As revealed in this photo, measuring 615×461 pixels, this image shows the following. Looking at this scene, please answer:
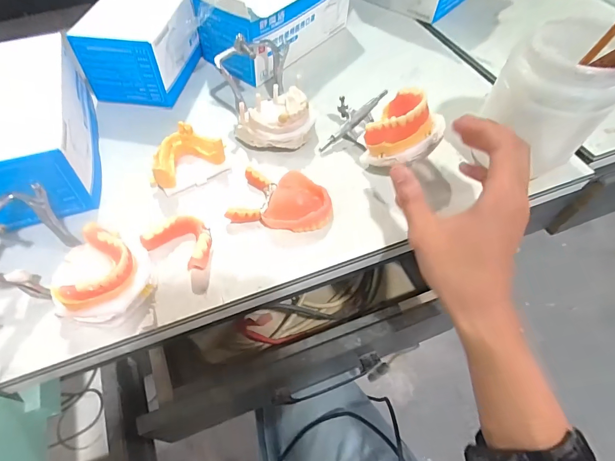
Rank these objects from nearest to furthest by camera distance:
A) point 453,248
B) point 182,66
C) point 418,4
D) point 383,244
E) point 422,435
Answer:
point 453,248, point 383,244, point 182,66, point 418,4, point 422,435

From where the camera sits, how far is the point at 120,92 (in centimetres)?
41.4

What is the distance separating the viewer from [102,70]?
39.4cm

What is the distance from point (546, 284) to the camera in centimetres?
125.0

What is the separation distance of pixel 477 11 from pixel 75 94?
0.572m

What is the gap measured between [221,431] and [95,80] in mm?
877

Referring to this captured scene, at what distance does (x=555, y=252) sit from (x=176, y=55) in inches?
49.77

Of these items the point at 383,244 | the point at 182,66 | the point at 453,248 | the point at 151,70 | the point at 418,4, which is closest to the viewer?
the point at 453,248

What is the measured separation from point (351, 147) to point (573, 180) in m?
0.220

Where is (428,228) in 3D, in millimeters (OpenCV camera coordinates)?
(89, -2, 290)

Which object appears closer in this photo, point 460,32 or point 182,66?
point 182,66

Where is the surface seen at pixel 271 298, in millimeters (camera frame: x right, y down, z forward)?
(-33, 60, 323)

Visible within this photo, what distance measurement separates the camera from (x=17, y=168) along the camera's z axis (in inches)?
10.91

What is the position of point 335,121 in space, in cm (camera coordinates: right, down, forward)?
(2.9, -12.2, 42.2)

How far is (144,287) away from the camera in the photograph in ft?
0.948

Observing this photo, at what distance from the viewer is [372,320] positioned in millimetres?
406

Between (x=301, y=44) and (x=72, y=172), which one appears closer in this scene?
(x=72, y=172)

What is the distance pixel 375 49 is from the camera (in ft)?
1.644

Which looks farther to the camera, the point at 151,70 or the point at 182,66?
the point at 182,66

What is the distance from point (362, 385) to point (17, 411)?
96.5 cm

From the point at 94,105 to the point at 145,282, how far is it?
0.269 metres

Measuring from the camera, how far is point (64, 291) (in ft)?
0.829

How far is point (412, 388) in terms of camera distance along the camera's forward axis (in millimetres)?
1042
